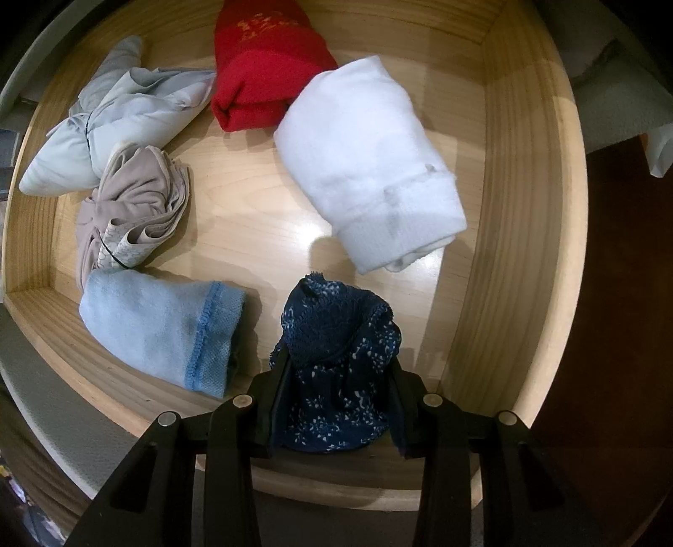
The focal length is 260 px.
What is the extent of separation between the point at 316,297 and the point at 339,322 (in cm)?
1.3

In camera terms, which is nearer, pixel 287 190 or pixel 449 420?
pixel 449 420

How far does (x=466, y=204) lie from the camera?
5.96 inches

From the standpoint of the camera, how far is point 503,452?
4.9cm

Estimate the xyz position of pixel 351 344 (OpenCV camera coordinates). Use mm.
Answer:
(7, 23, 96)

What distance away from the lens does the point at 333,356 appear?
94 mm

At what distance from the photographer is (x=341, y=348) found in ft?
0.314

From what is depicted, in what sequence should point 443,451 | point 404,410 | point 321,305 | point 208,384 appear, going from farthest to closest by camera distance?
point 208,384 > point 321,305 > point 404,410 > point 443,451

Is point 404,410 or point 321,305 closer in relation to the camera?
point 404,410

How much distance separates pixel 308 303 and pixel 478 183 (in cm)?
14.4

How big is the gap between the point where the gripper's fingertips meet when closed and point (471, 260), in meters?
0.110

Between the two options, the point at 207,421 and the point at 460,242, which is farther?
the point at 460,242

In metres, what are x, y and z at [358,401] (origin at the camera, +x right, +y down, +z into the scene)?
(0.009, 0.044, 0.089)

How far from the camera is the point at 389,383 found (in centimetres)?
8.8

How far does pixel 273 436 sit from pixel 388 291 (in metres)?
0.117

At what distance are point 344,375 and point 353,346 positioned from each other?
0.012m

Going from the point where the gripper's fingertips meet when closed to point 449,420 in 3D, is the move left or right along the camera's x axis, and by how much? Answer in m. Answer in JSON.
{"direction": "right", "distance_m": 0.033}

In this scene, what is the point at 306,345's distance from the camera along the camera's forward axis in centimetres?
9.5

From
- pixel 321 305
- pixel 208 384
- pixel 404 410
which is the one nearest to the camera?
pixel 404 410

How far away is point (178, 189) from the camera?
0.151 metres

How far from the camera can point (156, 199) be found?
5.75 inches

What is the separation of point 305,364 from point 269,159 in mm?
128

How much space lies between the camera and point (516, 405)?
78 millimetres

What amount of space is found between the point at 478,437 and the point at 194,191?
205 millimetres

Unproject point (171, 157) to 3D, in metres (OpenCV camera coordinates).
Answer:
(-0.125, -0.097, 0.154)

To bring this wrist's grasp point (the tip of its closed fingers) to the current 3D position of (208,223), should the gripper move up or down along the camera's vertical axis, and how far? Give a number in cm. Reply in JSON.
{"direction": "up", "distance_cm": 7.6}

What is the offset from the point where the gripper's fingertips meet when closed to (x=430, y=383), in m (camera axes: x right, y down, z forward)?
(0.069, 0.036, 0.038)
